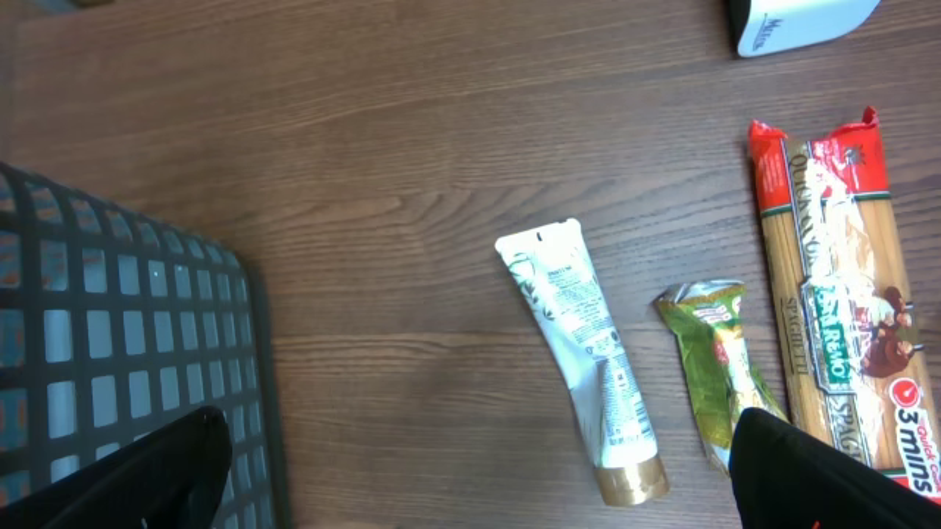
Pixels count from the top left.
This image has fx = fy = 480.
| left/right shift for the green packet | Right 15.3 cm |
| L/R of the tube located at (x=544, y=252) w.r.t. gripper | Right |
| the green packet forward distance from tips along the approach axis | 20.8 cm |
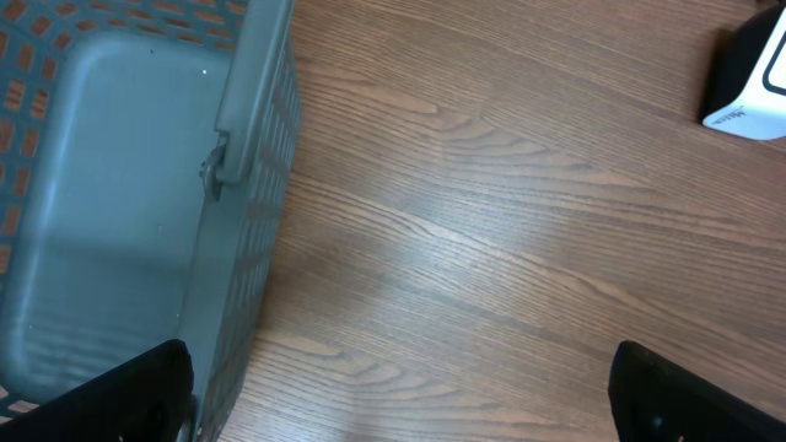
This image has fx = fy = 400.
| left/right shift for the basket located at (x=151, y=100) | Left 24.9 cm |
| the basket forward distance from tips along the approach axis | 34.7 cm |
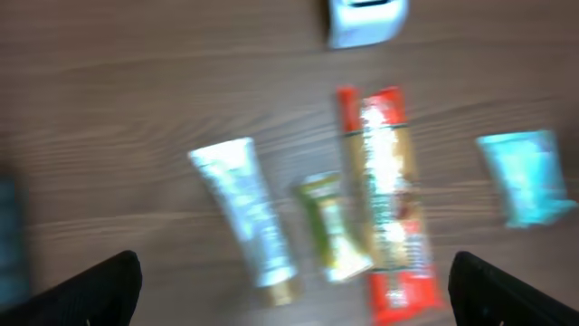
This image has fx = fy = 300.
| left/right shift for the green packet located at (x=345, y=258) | Right 6.5 cm |
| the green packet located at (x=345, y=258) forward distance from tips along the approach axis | 19.2 cm |
